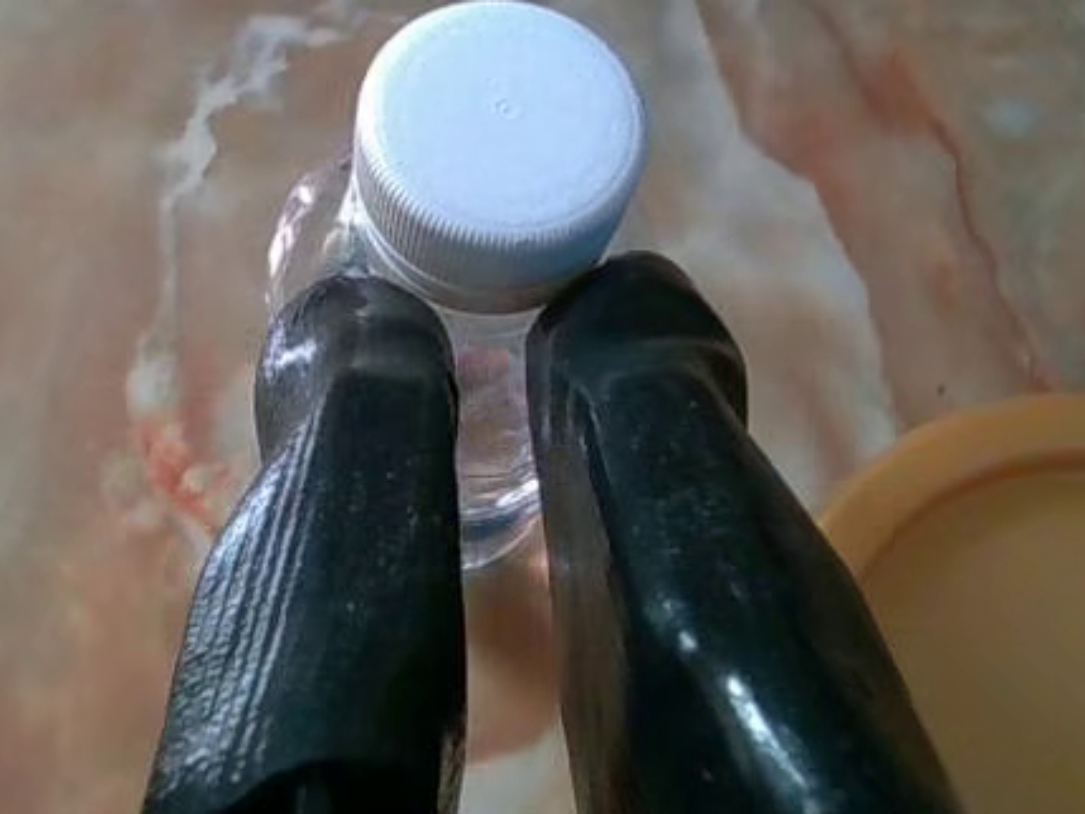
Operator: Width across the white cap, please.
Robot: 27 mm
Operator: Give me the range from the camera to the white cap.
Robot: 97 mm
